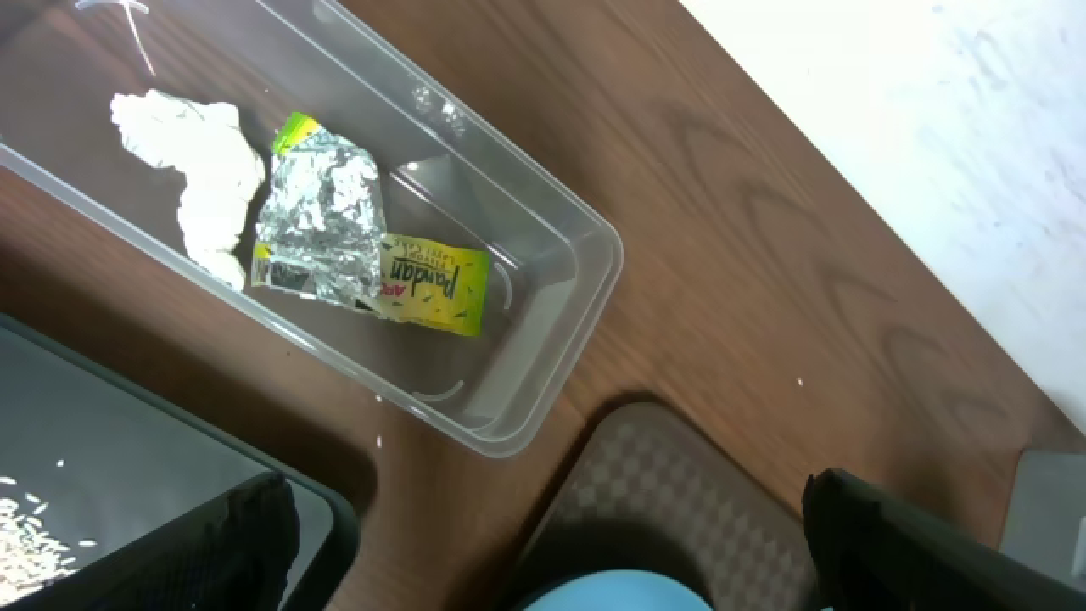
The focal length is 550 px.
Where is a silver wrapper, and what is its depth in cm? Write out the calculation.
Position in the image: (323, 214)
Opposite edges: (315, 298), (328, 131)
Size in the image = sqrt((328 - 315)^2 + (298 - 131)^2) = 168 px
Real size ≈ 8.8 cm
Distance = focal length * real size / size in the image = 550 * 8.8 / 168 = 28.8 cm
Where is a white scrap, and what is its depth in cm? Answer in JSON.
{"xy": [179, 133], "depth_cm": 26.2}
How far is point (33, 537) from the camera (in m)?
0.246
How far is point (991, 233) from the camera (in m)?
0.497
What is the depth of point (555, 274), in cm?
33.2
